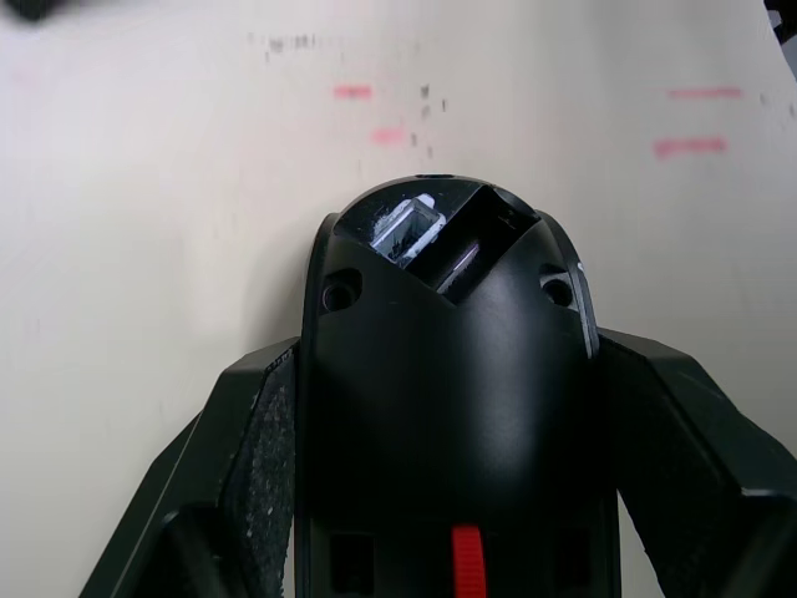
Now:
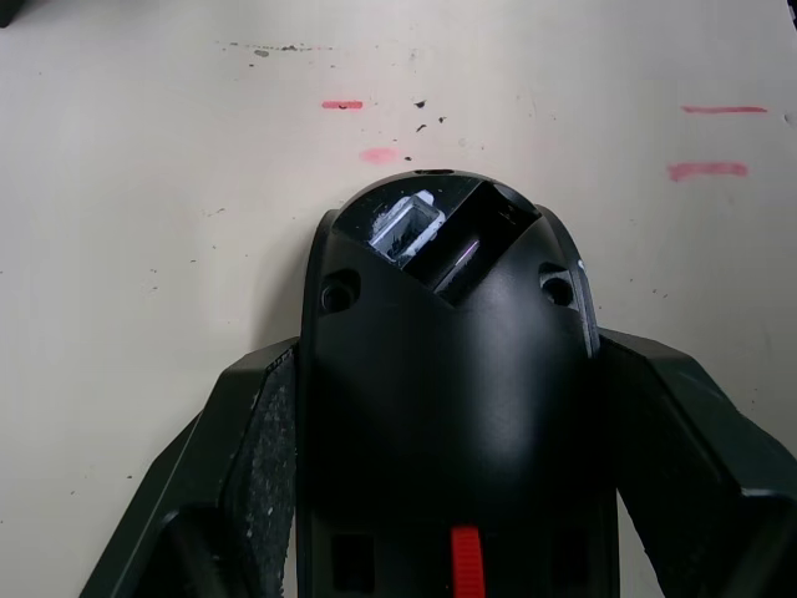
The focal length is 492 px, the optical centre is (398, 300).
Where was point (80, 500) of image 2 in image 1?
[78, 502]
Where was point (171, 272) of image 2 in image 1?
[171, 276]
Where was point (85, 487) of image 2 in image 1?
[83, 490]
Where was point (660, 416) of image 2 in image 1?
on the gripper
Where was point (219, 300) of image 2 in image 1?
[219, 304]
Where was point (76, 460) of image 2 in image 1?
[75, 462]
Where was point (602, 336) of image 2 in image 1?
on the gripper
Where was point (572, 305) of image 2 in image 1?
on the gripper
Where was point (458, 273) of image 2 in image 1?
moved
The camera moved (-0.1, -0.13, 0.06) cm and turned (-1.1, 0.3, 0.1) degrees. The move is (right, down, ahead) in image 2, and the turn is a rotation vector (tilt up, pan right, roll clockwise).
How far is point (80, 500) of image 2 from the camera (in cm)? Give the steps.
In image 1: (78, 502)
Lens distortion: small
With the camera's turn undone = (78, 502) rotated by (1.1, -0.3, -0.1) degrees = (77, 492)
Disparity in y = 492 − 500 = -8 px, too small to triangulate
Estimated depth ≈ 9.6 cm
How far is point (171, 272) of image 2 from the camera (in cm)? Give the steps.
In image 1: (171, 276)
Lens distortion: small
With the camera's turn undone = (171, 276) rotated by (1.1, -0.3, -0.1) degrees = (168, 267)
Disparity in y = 267 − 272 = -5 px, too small to triangulate
Estimated depth ≈ 11.4 cm
